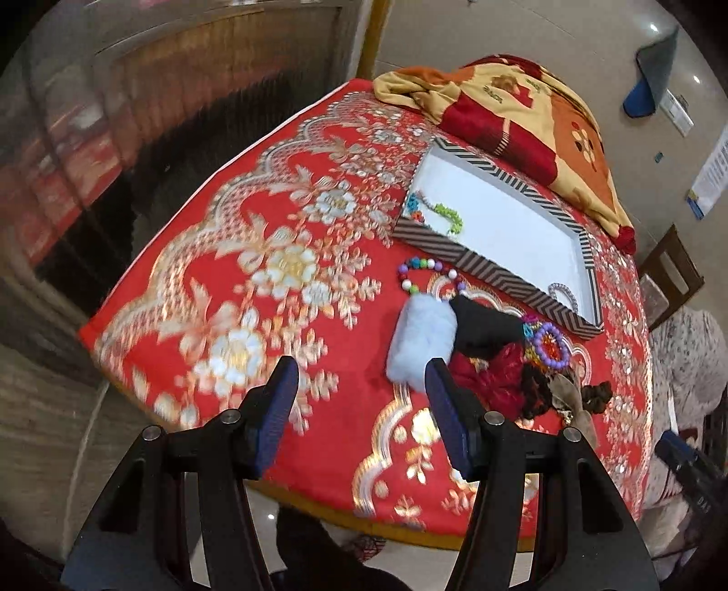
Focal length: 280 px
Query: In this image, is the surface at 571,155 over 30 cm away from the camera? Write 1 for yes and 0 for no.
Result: 1
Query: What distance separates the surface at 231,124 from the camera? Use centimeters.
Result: 40.9 cm
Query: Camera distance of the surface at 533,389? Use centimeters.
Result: 23.6 cm
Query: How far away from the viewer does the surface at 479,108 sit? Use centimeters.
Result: 47.4 cm
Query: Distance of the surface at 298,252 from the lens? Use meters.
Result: 0.282 m
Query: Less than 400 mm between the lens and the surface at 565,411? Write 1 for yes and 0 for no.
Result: 1
